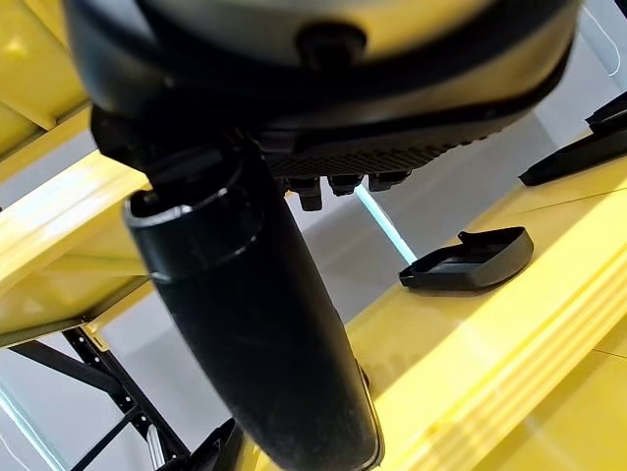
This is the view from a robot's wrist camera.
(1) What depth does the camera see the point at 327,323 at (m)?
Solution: 0.075 m.
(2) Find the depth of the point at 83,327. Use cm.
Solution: 62.1 cm.
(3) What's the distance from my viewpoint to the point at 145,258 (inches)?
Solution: 2.4 in.
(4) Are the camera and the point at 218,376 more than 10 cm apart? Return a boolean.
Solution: False
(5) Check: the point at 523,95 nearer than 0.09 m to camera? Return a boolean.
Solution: True
